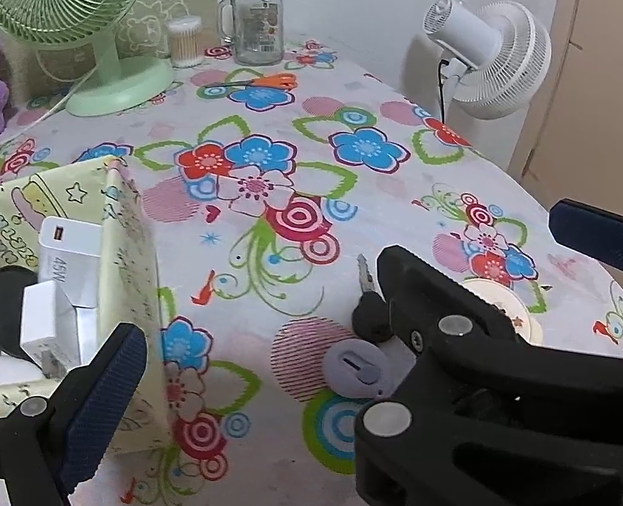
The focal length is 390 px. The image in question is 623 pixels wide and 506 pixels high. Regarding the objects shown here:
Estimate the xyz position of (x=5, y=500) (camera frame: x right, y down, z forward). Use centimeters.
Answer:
(-18.4, 16.2, 14.4)

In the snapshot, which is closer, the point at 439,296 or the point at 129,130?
the point at 439,296

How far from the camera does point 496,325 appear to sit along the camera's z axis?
0.074 metres

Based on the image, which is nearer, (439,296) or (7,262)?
(439,296)

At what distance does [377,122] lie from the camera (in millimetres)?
428

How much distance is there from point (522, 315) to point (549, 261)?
0.266 feet

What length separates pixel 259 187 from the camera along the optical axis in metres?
0.335

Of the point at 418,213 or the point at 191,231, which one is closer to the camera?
the point at 191,231

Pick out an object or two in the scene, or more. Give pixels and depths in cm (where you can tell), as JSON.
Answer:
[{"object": "yellow patterned fabric bin", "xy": [131, 238]}, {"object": "black car key", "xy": [368, 316], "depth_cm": 25.2}, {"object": "grey-purple round case", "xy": [356, 366], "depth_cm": 22.3}]

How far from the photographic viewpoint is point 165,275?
0.893 ft

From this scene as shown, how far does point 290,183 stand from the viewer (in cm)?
34.6

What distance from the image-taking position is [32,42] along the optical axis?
31.8cm

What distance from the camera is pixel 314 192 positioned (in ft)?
1.114

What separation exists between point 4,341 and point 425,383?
0.247 m

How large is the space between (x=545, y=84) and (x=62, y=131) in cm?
135.0

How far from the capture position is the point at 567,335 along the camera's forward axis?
24.5 cm

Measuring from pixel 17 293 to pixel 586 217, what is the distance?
31.6cm

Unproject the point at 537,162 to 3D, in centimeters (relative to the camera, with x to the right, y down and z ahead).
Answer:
(83.3, -31.0, 120.5)
